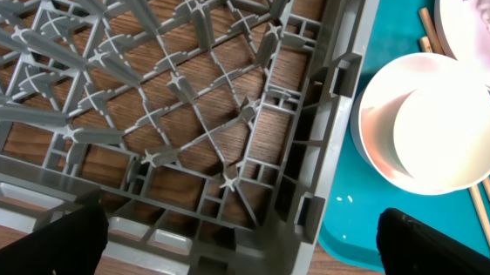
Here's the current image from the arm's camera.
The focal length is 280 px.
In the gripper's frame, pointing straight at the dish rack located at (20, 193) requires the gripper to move down.
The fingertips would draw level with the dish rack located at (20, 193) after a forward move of 8.7 cm.
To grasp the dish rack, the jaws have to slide left.
